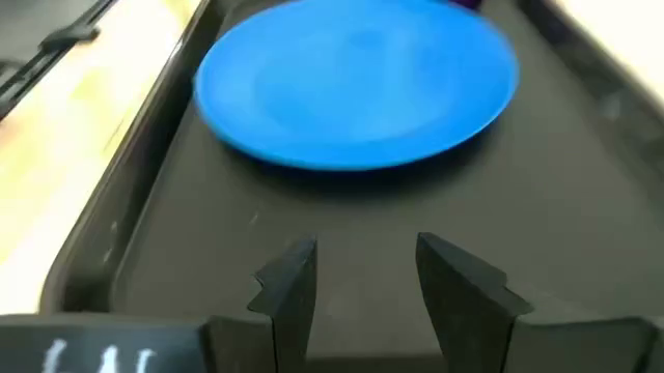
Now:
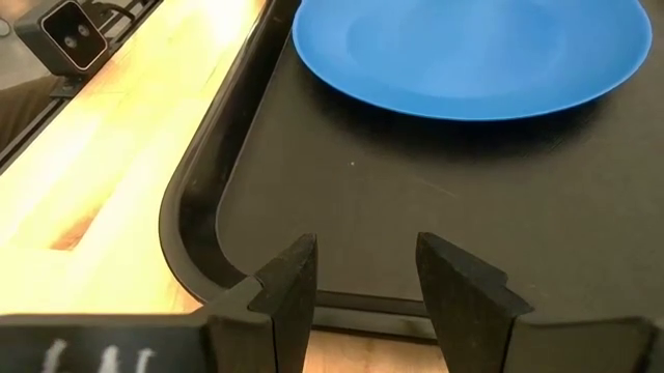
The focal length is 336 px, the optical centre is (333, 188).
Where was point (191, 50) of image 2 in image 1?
[95, 103]
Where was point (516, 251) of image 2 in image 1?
[409, 292]
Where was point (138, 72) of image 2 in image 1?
[33, 130]
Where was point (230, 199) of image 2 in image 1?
[130, 267]
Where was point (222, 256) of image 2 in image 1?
hidden
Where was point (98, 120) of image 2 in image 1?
out of view
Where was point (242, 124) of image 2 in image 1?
[144, 184]
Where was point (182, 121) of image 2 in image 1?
[80, 184]
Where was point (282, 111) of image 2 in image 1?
[188, 165]
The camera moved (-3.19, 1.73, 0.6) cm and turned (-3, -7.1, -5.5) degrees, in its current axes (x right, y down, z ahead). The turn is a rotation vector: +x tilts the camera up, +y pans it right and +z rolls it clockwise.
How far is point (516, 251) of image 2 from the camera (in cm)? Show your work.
Match in image 1: (409, 292)
Lens distortion: small
Without the rotation = (409, 292) rotated by (3, 7.1, 5.5) degrees = (443, 285)
Disparity in x = 443 − 516 = -73 px
Pixels from centre = 443 − 333 = 110 px
Depth = (focal length × move right − pixels from centre × move ahead) ÷ disparity = (336 × (-3.19) − 110 × 0.6) ÷ (-73) = (-1071.84 − 66) ÷ (-73) = -1137.84 ÷ (-73) = 15.6 cm
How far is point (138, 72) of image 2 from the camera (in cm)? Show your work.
Match in image 1: (33, 130)
Lens distortion: small
Without the rotation = (33, 130) rotated by (3, 7.1, 5.5) degrees = (105, 94)
Disparity in x = 105 − 138 = -33 px
Pixels from centre = 105 − 333 = -228 px
Depth = (focal length × move right − pixels from centre × move ahead) ÷ disparity = (336 × (-3.19) − (-228) × 0.6) ÷ (-33) = (-1071.84 − (-136.8)) ÷ (-33) = -935.04 ÷ (-33) = 28.3 cm
